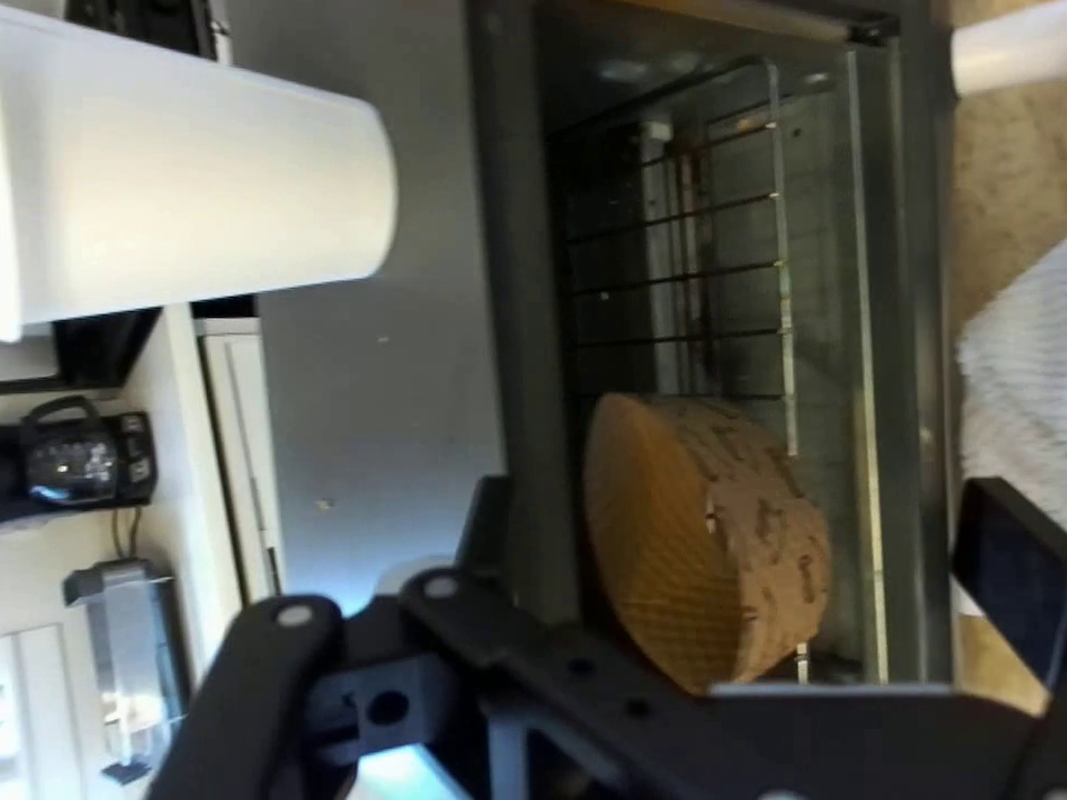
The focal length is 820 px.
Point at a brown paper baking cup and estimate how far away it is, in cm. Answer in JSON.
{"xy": [706, 520], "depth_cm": 25.1}
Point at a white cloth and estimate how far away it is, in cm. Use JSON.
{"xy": [1031, 337], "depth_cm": 29.2}
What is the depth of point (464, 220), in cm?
21.5
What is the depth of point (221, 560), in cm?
115.2
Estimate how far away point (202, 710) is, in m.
0.090
